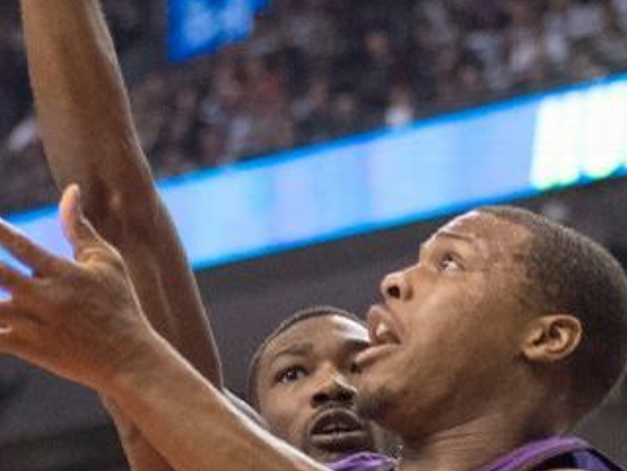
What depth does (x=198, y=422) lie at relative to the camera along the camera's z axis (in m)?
2.50

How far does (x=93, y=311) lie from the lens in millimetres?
2469

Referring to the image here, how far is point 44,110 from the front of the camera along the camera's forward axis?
10.8 feet

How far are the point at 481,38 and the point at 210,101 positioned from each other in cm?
165

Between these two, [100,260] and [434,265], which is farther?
[434,265]

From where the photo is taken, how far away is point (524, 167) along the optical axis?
12550 millimetres

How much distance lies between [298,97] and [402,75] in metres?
0.71

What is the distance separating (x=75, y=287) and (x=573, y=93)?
10.1m

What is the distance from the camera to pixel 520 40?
45.3ft

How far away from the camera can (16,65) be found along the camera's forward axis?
16533 mm

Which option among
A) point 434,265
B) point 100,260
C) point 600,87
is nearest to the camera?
point 100,260

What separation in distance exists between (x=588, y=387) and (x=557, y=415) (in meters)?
0.06

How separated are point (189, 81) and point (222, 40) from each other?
127 cm

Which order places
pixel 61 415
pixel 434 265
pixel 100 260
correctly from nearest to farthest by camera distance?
pixel 100 260 → pixel 434 265 → pixel 61 415

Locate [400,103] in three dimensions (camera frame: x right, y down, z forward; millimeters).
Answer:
(463, -703, 13437)

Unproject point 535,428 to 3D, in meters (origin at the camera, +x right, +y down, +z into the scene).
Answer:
(0.26, 0.23, 3.02)

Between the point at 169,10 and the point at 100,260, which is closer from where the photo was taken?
the point at 100,260

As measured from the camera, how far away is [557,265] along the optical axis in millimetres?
3058

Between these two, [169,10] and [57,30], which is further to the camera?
[169,10]

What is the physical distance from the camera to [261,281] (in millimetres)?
13613

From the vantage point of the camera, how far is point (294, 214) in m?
13.3

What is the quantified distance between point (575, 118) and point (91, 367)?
397 inches

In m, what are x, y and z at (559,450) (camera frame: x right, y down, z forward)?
(0.27, 0.24, 2.83)
